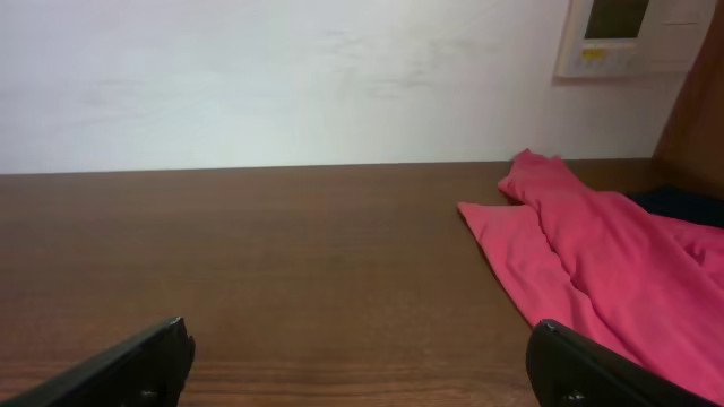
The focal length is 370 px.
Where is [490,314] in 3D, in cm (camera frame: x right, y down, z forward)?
(11.6, 9.9, 32.3)

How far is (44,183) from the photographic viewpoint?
57.8 cm

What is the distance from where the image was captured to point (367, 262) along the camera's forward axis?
1.281 ft

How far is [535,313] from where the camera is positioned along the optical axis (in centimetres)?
31.8

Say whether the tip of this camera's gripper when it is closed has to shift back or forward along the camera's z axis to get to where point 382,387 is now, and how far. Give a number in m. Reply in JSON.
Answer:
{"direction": "forward", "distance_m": 0.171}

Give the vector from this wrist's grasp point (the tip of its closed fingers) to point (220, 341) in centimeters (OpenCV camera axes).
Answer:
(-11.5, 8.1, 20.8)

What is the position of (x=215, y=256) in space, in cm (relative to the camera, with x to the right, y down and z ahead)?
(-15.9, 6.0, 40.6)

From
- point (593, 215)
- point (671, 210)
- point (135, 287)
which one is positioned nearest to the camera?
point (135, 287)

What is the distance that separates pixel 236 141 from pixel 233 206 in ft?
0.467

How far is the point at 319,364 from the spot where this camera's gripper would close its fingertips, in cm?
21.1

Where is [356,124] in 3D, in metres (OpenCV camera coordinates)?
(-0.003, -0.124, 0.590)

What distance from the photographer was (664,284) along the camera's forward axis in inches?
12.96

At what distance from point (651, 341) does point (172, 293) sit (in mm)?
414

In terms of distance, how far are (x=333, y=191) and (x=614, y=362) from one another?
479mm

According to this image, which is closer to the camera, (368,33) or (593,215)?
(593,215)

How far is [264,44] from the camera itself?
0.526 m

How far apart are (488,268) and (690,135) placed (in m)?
0.480

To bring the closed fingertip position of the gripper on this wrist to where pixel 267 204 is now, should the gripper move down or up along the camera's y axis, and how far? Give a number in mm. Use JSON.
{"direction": "up", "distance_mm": 32}

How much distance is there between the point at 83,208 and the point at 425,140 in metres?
0.517

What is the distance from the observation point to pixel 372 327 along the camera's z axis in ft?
1.032

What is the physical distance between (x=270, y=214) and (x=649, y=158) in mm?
638

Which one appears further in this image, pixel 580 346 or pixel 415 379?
pixel 415 379

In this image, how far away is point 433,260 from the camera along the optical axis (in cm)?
39.2

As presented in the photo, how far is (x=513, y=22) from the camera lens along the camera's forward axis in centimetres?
52.1

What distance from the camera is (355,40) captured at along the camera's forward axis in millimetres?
527

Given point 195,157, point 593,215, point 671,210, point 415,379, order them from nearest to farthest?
1. point 415,379
2. point 593,215
3. point 671,210
4. point 195,157
